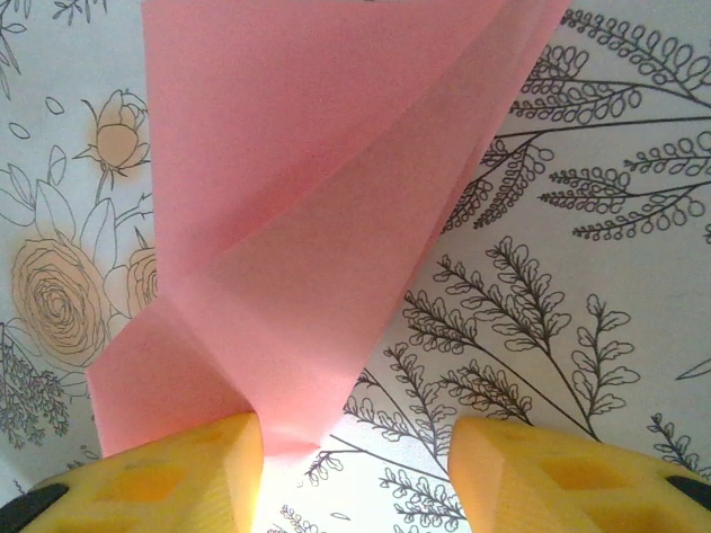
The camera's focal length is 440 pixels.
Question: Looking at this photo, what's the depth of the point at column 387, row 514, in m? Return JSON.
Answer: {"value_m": 0.102}

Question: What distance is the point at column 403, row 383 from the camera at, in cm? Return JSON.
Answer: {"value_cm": 9.2}

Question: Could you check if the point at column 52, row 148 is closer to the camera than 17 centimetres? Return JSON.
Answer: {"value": true}

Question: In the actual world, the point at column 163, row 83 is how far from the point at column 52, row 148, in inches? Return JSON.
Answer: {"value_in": 1.6}

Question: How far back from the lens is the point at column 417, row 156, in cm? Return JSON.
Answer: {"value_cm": 7.6}

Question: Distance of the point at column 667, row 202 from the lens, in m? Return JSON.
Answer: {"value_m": 0.067}

